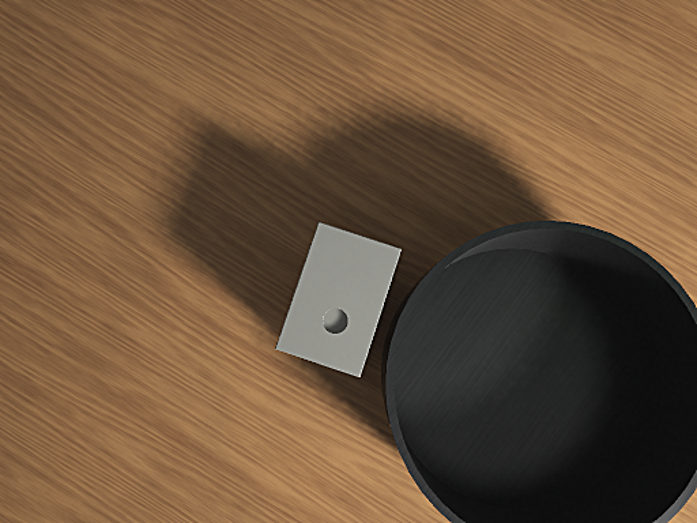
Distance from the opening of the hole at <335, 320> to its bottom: 0.4 cm
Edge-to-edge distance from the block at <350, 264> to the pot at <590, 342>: 1.0 cm
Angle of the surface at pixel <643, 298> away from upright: 1°
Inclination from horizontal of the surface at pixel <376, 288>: 0°
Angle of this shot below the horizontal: 83°
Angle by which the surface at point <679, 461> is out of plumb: 1°
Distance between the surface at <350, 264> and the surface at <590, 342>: 17.3 cm
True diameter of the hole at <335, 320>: 1.4 cm
